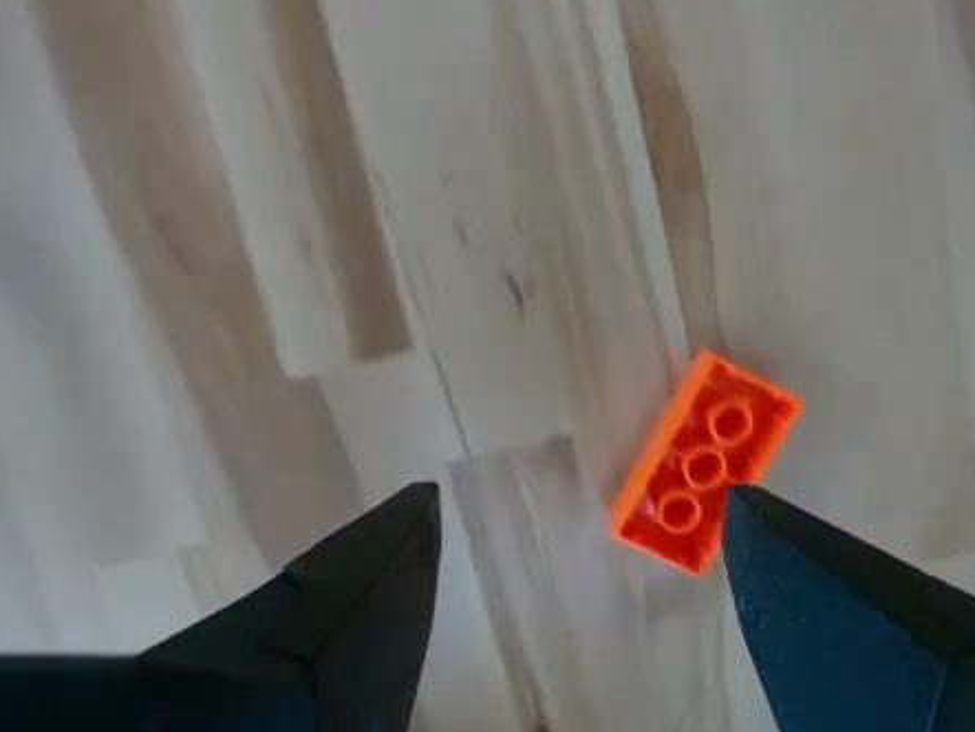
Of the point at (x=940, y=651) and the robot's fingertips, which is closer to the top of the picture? the robot's fingertips
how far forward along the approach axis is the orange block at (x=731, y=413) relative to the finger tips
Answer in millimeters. 108 millimeters
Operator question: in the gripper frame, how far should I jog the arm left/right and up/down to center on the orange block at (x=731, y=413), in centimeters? 5.2 centimeters right / 2.4 centimeters down
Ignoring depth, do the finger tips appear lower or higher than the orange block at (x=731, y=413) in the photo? lower
